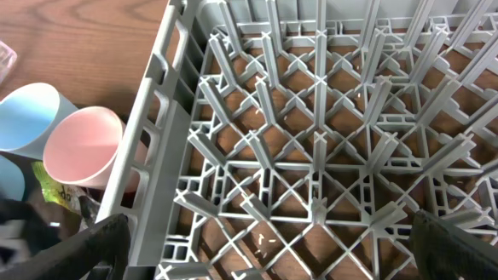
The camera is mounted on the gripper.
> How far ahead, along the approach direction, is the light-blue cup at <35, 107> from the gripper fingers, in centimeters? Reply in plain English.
Counting only the direction the gripper points, the light-blue cup at <35, 107> is ahead of the jaw tips by 21.2 cm.
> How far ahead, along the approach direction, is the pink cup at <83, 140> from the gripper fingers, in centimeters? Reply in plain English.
Counting only the direction the gripper points, the pink cup at <83, 140> is ahead of the jaw tips by 15.7 cm.
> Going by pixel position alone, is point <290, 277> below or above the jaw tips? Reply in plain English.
Point <290, 277> appears below the jaw tips in the photo.
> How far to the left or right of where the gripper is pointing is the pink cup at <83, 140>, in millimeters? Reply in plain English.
Taken left-right from the claw, the pink cup at <83, 140> is located 174 mm left.
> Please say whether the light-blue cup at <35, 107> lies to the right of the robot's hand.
No.
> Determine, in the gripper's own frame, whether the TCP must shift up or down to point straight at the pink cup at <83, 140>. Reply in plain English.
In the gripper frame, pointing straight at the pink cup at <83, 140> requires the gripper to move down.
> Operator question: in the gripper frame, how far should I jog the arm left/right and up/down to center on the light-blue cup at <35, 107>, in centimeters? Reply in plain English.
Aligning the claw with the light-blue cup at <35, 107> in gripper coordinates takes 25.9 cm left and 2.7 cm down.
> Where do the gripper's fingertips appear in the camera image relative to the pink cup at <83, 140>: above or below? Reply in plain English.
The gripper's fingertips appear below the pink cup at <83, 140> in the camera image.
